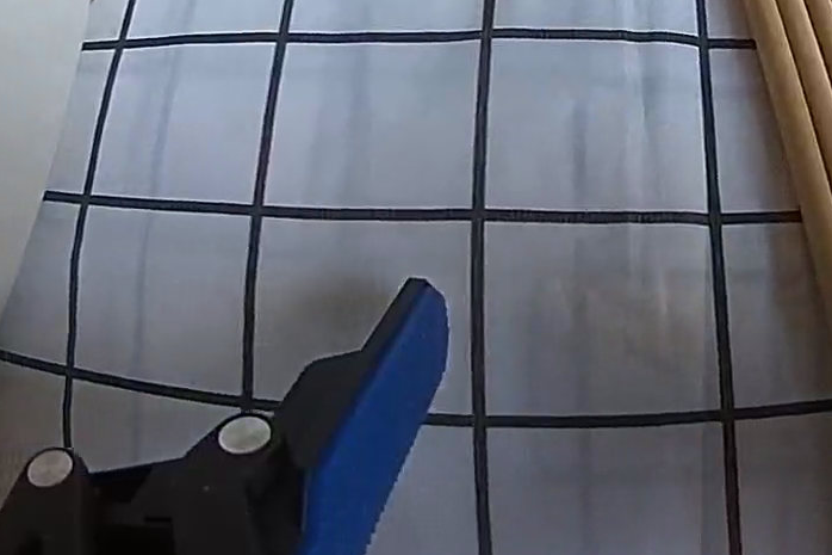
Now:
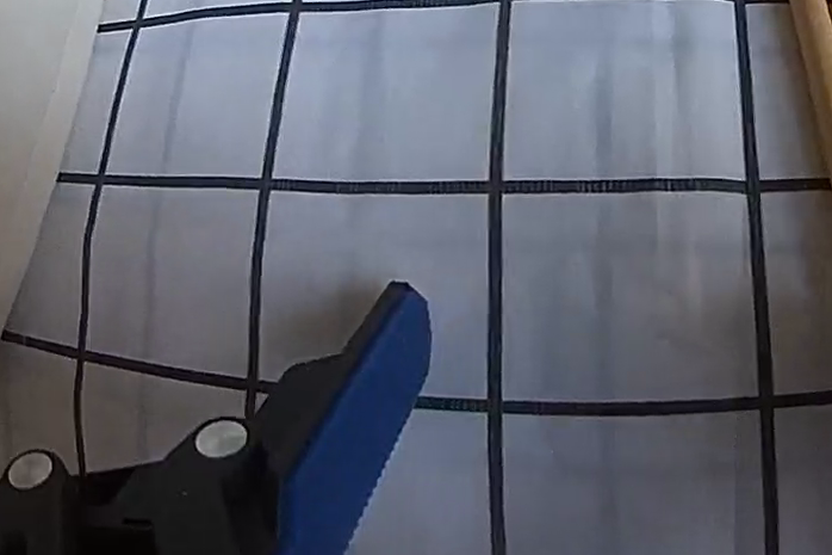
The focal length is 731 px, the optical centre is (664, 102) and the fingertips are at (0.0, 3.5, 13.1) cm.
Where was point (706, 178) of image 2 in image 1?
[674, 210]
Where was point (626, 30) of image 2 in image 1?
[600, 70]
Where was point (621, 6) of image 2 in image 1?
[595, 48]
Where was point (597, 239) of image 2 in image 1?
[573, 265]
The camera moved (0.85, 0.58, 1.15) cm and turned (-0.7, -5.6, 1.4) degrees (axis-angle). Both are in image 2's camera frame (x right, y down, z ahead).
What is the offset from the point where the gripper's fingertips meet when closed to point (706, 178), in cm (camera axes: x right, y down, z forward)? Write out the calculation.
Match in image 1: (674, 210)
Lens distortion: small
With the camera's turn undone = (674, 210) rotated by (0.7, 5.6, -1.4) degrees = (748, 200)
Parallax in x = 748 - 706 = 42 px
Pixels from centre = 748 - 664 = 84 px
Depth = (focal length * move right - pixels from centre * move ahead) / parallax = (731 * 0.85 - 84 * 1.15) / 42 = (621.35 - 96.6) / 42 = 524.75 / 42 = 12.5 cm
Right of the camera = (x - centre x) * depth / focal length = (706 - 664) * 12.5 / 731 = 0.7 cm
Down from the camera = (y - centre y) * depth / focal length = (178 - 102) * 12.5 / 731 = 1.3 cm
Offset = (right, down, depth) - fingertips = (0.7, 1.3, 12.5) - (0.0, 3.5, 13.1) = (0.7, -2.2, -0.6) cm
Between the fingers? no
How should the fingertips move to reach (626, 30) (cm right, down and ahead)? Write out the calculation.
Match in image 1: (600, 70)
Lens distortion: small
With the camera's turn undone = (600, 70) rotated by (0.7, 5.6, -1.4) degrees = (671, 62)
Parallax in x = 671 - 626 = 45 px
Pixels from centre = 671 - 664 = 7 px
Depth = (focal length * move right - pixels from centre * move ahead) / parallax = (731 * 0.85 - 7 * 1.15) / 45 = (621.35 - 8.05) / 45 = 613.3 / 45 = 13.6 cm
Right of the camera = (x - centre x) * depth / focal length = (626 - 664) * 13.6 / 731 = -0.7 cm
Down from the camera = (y - centre y) * depth / focal length = (30 - 102) * 13.6 / 731 = -1.3 cm
Offset = (right, down, depth) - fingertips = (-0.7, -1.3, 13.6) - (0.0, 3.5, 13.1) = (-0.7, -4.8, 0.5) cm
Between the fingers? no
